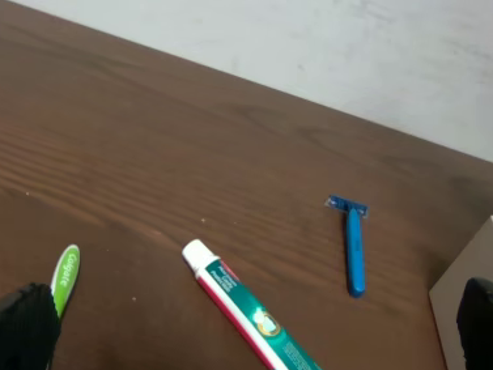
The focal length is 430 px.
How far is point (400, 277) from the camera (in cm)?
36.4
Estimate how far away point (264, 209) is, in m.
0.39
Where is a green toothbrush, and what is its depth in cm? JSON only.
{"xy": [66, 273], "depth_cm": 26.1}
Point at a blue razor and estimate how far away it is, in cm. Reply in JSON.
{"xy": [347, 205], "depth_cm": 40.8}
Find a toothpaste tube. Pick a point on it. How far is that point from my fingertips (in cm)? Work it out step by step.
Where the fingertips would meet: pixel (244, 303), depth ~ 9.5 cm
Toothpaste tube: pixel (284, 356), depth ~ 25.4 cm
Ahead = object depth - fingertip depth = 25.4 - 9.5 = 15.9 cm
Right of the fingertips ~ 2.3 cm
Down from the fingertips ~ 8.8 cm
Distance = sqrt(ahead**2 + right**2 + down**2) = sqrt(15.9**2 + 2.3**2 + 8.8**2) = 18.3 cm
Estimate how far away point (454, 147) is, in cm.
62.6
